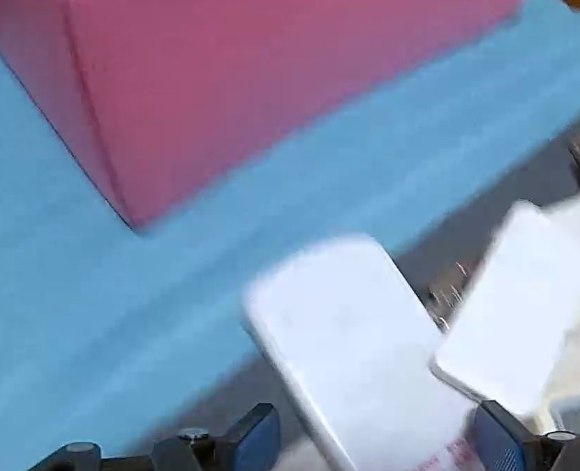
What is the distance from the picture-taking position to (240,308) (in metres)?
0.231

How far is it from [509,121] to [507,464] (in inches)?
9.55

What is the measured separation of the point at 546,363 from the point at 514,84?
0.634ft

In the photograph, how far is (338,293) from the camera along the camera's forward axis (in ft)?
0.715

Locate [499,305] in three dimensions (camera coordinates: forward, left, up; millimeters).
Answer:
(212, -90, -30)

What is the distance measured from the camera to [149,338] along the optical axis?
222mm

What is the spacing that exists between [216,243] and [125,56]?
0.359 ft

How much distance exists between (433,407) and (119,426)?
0.427 ft

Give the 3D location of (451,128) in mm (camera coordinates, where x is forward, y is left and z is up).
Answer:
(285, -90, 63)

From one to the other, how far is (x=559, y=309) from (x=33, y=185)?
273mm

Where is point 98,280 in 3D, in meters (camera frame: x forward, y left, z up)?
(0.236, 0.091, -0.019)

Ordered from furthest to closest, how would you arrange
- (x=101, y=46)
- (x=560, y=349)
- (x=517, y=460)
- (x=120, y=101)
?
1. (x=560, y=349)
2. (x=120, y=101)
3. (x=101, y=46)
4. (x=517, y=460)

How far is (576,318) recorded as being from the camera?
0.710 feet

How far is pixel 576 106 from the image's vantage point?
30.5 cm

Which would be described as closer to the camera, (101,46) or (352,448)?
(101,46)

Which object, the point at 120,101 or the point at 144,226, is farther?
the point at 144,226

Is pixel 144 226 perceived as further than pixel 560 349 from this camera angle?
Yes

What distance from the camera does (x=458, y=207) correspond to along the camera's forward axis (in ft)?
0.847

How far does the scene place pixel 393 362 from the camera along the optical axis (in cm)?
20.4

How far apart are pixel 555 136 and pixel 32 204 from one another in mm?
302

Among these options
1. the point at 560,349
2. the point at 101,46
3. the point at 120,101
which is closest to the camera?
the point at 101,46

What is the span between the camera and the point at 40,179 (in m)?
0.265

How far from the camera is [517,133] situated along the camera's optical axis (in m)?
0.287
